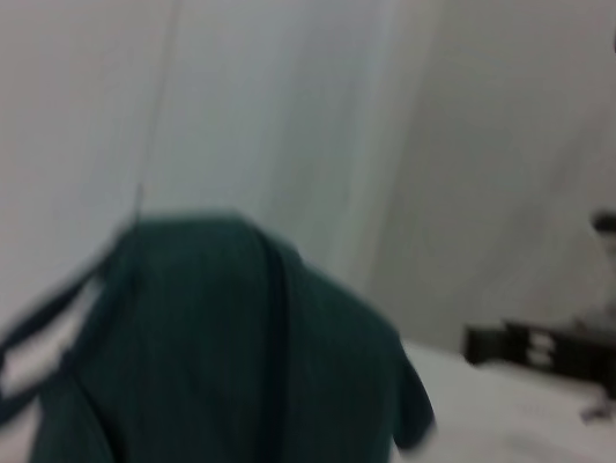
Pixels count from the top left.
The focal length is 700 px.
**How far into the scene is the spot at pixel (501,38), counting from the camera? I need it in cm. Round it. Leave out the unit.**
155

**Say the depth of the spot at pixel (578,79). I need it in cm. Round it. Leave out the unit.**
153

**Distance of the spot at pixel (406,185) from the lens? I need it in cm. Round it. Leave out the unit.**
162

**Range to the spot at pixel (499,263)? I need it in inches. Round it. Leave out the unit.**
62

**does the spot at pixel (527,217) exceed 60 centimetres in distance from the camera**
yes

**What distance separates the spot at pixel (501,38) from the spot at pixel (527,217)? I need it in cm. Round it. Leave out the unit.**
39

